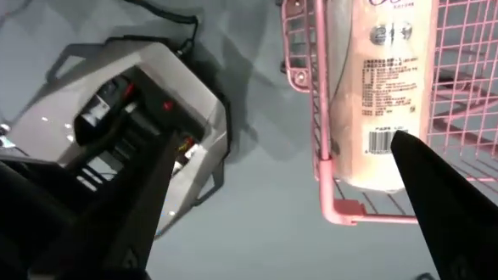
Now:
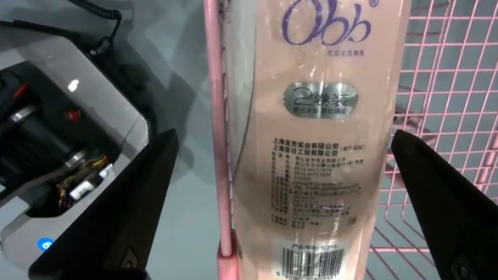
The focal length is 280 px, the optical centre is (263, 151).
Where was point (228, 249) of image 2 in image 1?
[327, 155]
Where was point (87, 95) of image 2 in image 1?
[178, 87]
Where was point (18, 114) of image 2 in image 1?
[127, 109]
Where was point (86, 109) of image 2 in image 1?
[177, 99]
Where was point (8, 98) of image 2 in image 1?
[120, 97]
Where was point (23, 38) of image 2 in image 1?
[131, 47]
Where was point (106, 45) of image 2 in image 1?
[189, 45]
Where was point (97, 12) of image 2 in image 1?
[177, 19]
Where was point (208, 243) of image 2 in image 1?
[275, 216]
